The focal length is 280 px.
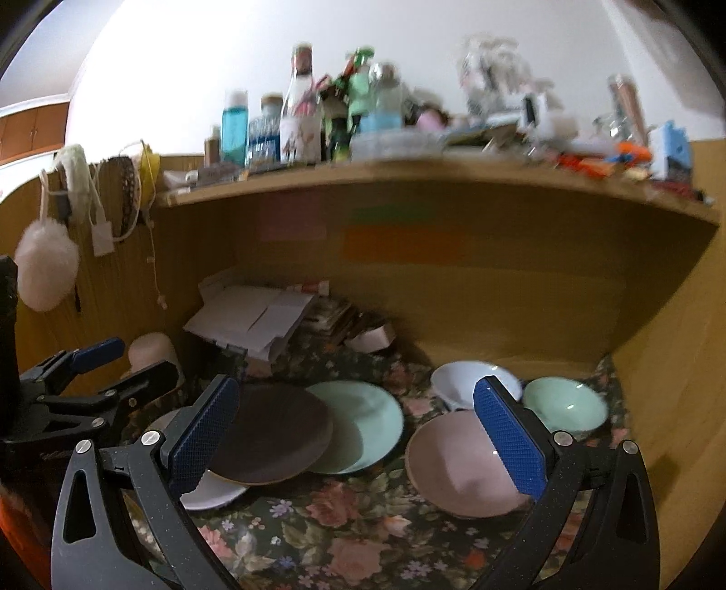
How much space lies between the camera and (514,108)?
0.881 ft

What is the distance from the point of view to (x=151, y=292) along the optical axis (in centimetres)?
38.1

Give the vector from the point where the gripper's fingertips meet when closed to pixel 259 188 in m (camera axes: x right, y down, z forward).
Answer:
(-0.100, -0.153, 0.132)

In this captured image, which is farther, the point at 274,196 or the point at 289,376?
the point at 274,196

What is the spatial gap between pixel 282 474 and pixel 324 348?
20.5 centimetres

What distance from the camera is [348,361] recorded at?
0.429 metres

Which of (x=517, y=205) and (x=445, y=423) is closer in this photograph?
(x=445, y=423)

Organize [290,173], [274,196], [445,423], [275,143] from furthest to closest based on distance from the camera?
[274,196] > [445,423] > [275,143] > [290,173]

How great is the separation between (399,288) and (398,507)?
0.345 metres

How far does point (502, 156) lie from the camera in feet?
0.576

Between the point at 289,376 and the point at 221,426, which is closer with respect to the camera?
the point at 221,426

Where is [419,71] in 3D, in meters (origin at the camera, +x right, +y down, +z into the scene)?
(0.105, -0.375, 0.334)

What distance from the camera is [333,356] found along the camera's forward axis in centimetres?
42.7

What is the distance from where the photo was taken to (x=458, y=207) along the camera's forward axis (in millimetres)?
396

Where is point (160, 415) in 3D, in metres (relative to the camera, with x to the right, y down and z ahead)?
(-0.302, 0.178, 0.330)

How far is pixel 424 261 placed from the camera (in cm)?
44.9

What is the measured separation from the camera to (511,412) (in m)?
0.078

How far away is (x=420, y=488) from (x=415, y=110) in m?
0.427

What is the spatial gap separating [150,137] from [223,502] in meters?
0.930

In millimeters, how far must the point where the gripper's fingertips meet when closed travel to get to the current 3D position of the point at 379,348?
327

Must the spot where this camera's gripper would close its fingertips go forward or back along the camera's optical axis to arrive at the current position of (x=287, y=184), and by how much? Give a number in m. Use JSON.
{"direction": "forward", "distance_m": 0.118}

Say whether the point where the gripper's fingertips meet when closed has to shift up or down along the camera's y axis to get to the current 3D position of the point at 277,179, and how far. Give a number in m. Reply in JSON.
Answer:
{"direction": "up", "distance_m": 0.155}

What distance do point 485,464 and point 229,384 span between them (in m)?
0.327

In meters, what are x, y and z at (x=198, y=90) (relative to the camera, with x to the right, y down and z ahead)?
(-0.389, -0.523, 0.466)

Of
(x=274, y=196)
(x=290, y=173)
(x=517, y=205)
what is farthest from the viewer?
(x=274, y=196)

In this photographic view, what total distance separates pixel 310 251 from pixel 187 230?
0.244 meters

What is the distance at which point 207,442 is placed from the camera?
0.245 ft
